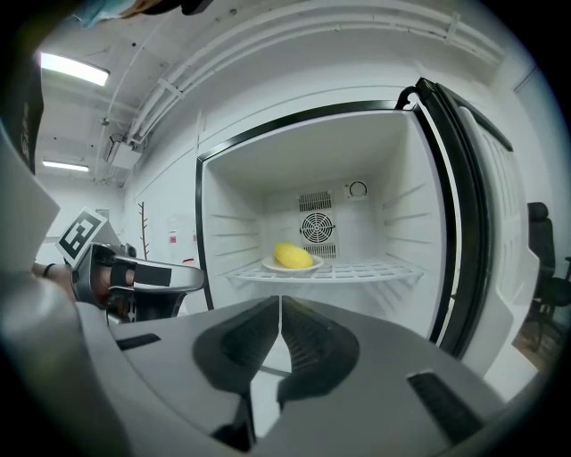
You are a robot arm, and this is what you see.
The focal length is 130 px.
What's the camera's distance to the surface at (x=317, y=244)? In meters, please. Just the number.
0.362
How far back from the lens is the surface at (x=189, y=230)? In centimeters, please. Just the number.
110.6
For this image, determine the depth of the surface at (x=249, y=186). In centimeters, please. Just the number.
36.1
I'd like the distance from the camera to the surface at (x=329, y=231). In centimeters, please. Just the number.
35.0
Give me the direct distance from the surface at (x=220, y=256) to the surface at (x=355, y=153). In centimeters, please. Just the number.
34.0
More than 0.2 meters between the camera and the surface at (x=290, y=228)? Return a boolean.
True
